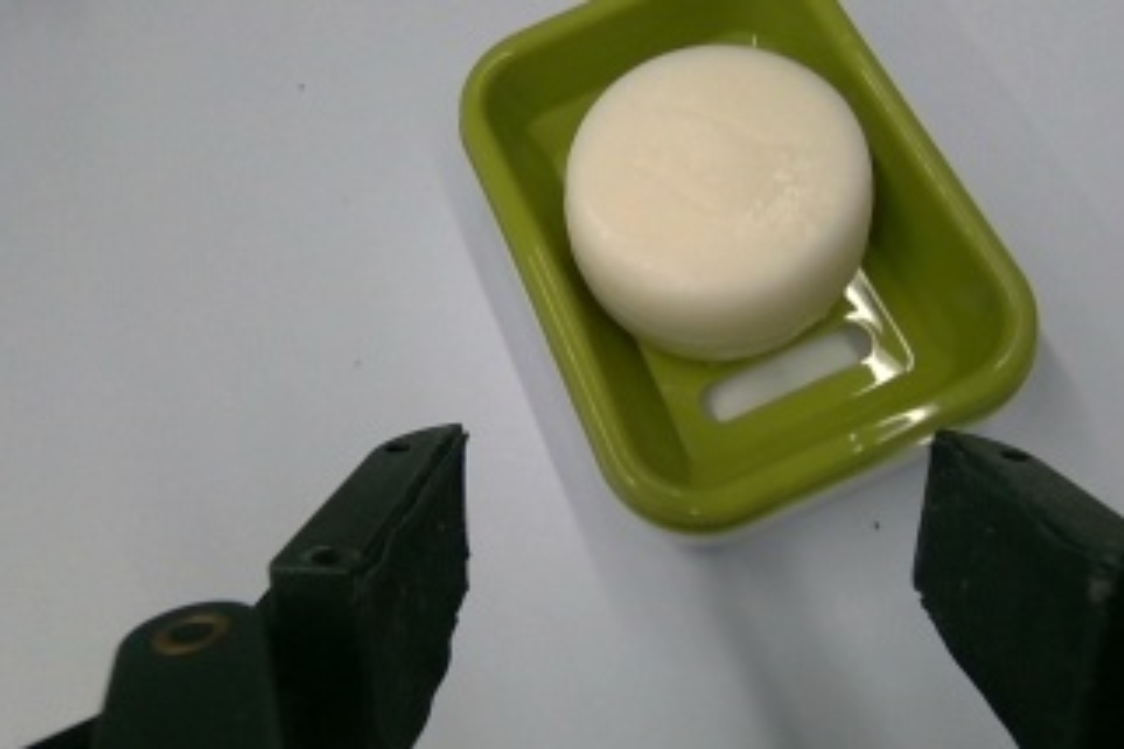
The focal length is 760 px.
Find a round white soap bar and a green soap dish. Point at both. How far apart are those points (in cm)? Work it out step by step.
Round white soap bar: at (719, 197), depth ≈ 15.1 cm
Green soap dish: at (964, 299), depth ≈ 15.9 cm
Gap in the image plane ≈ 5.6 cm
Depth gap = 15.9 − 15.1 = 0.8 cm
Distance = √(gap in the image plane² + depth gap²) = √(5.6² + 0.8²) = 5.7 cm
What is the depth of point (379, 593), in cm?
7.1
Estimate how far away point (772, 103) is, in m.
0.15
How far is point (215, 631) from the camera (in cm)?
6.6
